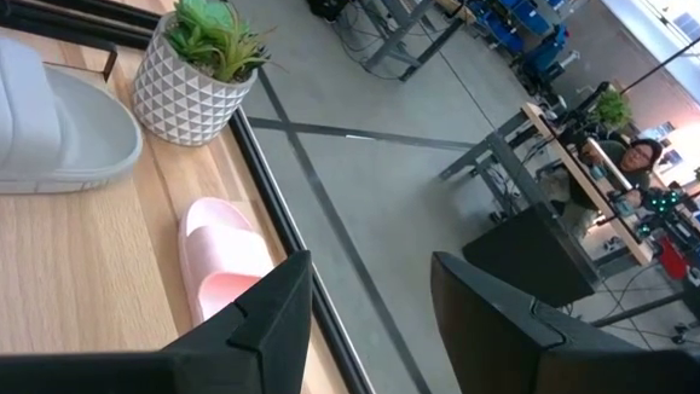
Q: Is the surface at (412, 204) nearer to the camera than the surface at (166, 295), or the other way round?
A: The surface at (166, 295), it seems.
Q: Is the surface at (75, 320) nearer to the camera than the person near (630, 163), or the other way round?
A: The surface at (75, 320), it seems.
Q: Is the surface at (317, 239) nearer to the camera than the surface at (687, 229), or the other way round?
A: The surface at (317, 239), it seems.
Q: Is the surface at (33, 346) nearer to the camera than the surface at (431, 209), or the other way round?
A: The surface at (33, 346), it seems.
